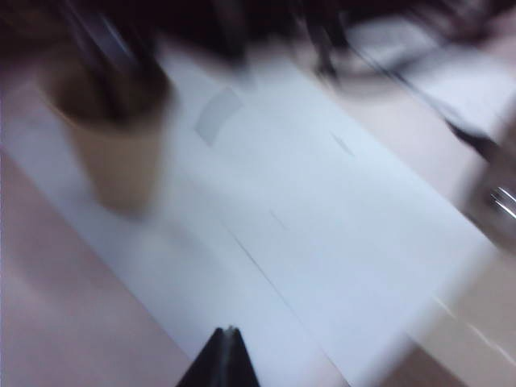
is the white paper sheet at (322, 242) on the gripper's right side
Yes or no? Yes
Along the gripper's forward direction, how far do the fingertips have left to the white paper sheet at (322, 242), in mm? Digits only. 182
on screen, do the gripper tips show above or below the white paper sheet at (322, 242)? Below
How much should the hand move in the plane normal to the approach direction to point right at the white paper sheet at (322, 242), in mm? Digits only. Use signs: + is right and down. (56, 102)
